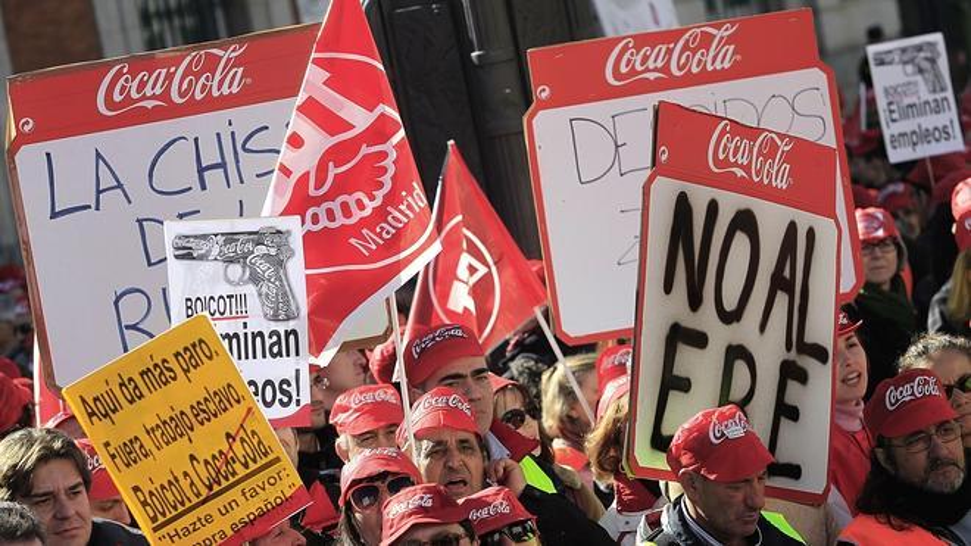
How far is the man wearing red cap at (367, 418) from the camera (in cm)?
1200.8
